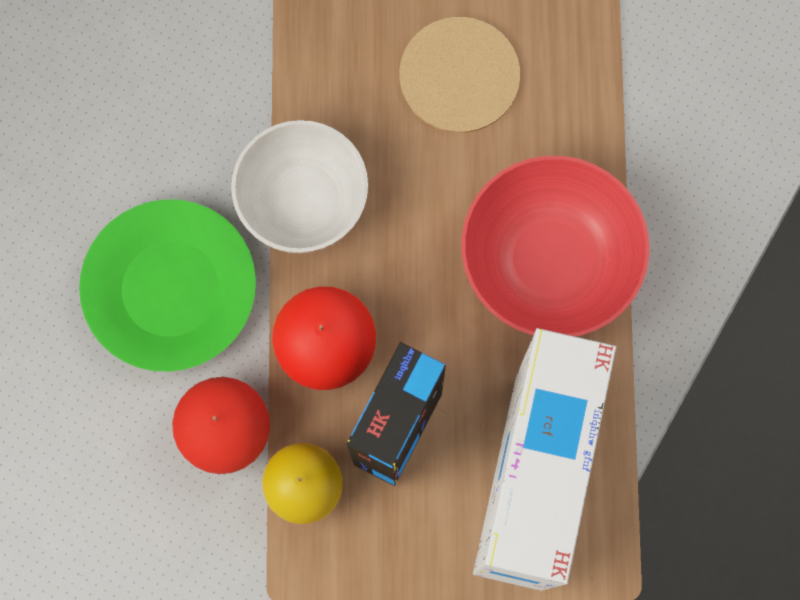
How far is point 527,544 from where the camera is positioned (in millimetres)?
1023

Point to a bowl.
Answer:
[299, 186]

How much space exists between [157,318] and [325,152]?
194mm

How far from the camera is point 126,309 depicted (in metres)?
1.274

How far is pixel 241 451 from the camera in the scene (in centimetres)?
119.5

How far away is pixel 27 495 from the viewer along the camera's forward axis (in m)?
1.247

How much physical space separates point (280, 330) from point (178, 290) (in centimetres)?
11.7

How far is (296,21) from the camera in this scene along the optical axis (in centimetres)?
132.6

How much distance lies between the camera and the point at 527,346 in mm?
1267

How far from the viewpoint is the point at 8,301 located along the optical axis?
1280 millimetres

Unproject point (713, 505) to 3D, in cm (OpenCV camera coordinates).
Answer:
(43.1, 28.2, 213.4)

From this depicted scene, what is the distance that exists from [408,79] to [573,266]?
0.211 meters

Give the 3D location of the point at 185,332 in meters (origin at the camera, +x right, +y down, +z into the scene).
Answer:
(-0.175, 0.027, 1.269)

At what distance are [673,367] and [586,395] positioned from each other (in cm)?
24.2

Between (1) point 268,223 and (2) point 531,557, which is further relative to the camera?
(1) point 268,223

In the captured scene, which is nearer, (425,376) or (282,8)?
(425,376)

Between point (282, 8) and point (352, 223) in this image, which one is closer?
point (352, 223)

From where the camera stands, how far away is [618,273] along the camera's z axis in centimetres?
126.0
